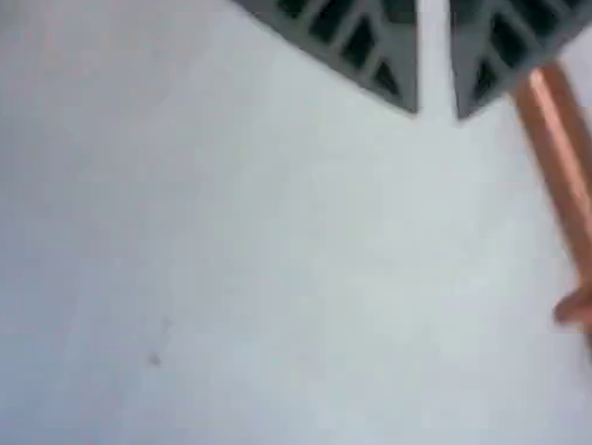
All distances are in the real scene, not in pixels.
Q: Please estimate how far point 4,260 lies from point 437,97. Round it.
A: 6 in
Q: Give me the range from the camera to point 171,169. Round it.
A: 7 in
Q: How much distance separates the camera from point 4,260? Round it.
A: 7 in
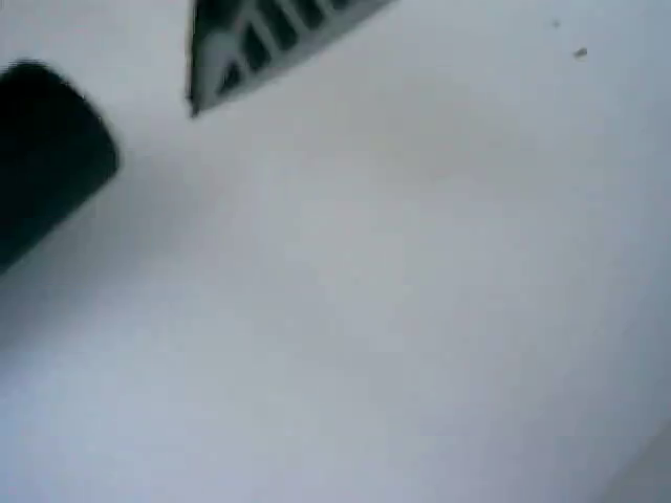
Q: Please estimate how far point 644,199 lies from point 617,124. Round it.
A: 1 in
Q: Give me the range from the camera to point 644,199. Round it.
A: 5 in
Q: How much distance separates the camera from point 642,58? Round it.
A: 5 in
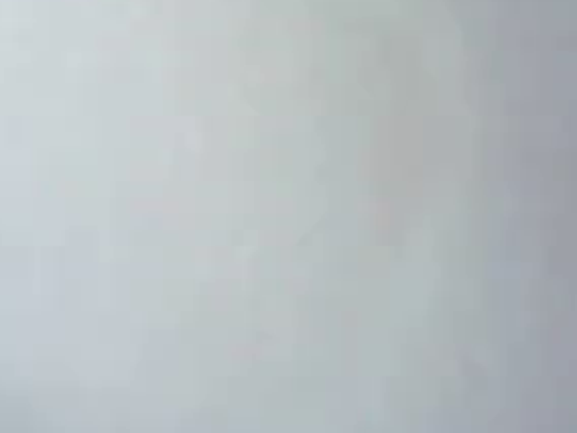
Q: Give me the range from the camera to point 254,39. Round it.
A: 7 in
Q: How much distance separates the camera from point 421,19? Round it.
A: 7 in
